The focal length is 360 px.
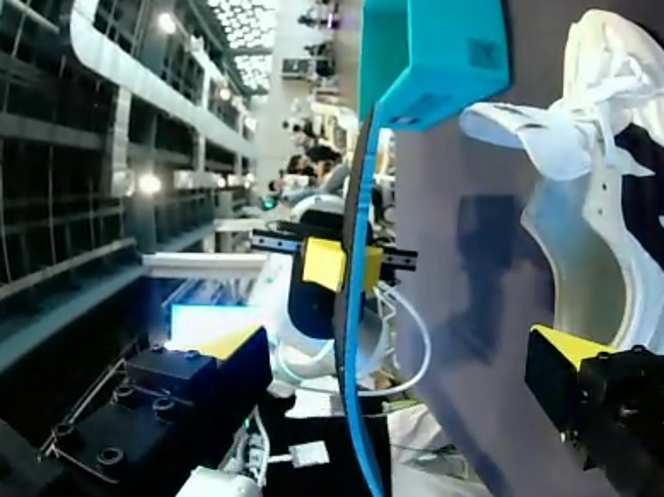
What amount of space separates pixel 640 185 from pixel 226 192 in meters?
8.50

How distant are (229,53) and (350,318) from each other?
354.83 inches

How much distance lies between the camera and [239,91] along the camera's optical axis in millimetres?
7798

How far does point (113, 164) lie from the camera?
5.65 m

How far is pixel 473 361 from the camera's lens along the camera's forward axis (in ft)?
1.79

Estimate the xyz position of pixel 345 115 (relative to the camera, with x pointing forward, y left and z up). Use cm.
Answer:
(260.8, -8.5, 101.0)

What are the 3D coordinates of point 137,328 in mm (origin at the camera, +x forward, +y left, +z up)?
(6578, 4087, -1747)

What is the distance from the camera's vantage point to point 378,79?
719 mm

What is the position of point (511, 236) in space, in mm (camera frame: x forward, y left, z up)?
(423, -230, 11)

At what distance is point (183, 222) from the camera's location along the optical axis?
8.04m

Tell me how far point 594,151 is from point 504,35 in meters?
0.32

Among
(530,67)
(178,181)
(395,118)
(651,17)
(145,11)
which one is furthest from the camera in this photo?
(178,181)

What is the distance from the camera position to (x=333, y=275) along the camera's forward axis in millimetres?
204

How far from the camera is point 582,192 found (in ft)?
0.60

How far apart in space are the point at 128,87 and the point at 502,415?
719.7 cm

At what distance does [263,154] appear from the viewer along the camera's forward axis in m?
7.46

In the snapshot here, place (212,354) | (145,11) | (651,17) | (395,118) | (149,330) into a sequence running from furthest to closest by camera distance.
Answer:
(149,330) → (145,11) → (395,118) → (651,17) → (212,354)

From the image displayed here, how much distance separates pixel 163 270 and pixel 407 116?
310.89 inches

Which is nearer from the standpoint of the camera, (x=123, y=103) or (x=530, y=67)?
(x=530, y=67)

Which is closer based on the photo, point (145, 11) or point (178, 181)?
point (145, 11)

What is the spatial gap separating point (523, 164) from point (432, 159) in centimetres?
32.0

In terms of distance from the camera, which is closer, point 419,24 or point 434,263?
point 419,24

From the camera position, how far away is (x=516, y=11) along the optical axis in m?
0.34
